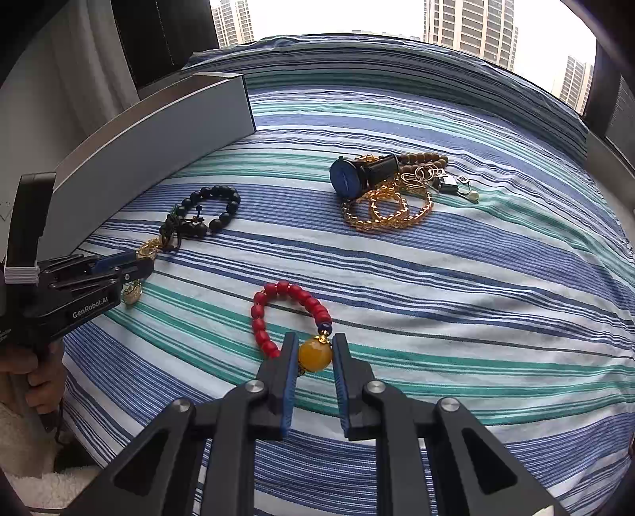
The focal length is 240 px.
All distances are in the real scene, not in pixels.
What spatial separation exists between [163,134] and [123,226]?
12.9 cm

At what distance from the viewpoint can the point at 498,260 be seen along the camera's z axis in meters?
0.171

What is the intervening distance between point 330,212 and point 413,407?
0.178m

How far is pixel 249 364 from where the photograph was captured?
5.80 inches

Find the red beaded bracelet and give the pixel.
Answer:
(278, 310)

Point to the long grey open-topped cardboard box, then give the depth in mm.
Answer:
(151, 151), 238 mm

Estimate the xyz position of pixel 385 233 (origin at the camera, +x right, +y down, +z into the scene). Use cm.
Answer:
(5.9, -3.3, 19.5)

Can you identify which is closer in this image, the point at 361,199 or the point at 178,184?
the point at 361,199

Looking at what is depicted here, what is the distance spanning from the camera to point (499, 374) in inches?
4.88

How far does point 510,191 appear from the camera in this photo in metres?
0.217

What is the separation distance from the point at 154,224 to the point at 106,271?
0.094m

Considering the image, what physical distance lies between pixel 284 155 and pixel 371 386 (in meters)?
0.274

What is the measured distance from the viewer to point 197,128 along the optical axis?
25.8cm

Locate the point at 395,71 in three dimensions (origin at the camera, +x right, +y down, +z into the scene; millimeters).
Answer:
(180, -452, 383)

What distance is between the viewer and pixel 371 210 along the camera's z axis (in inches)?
8.01

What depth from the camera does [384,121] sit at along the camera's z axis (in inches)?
12.31

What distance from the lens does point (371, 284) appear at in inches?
6.75

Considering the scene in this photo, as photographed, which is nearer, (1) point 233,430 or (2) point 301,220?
(1) point 233,430
